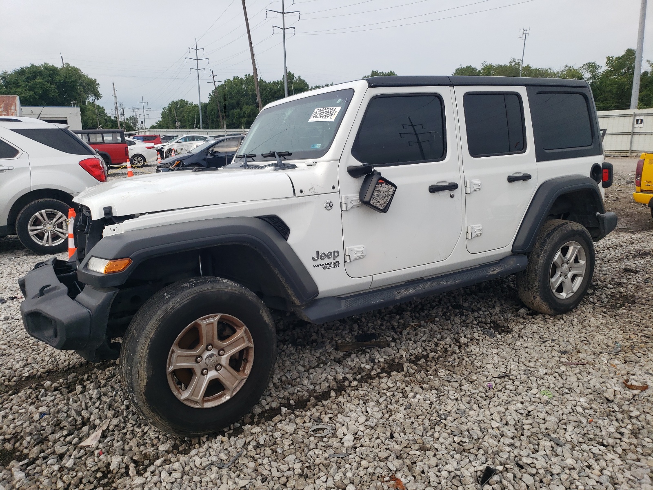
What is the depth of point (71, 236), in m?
3.236
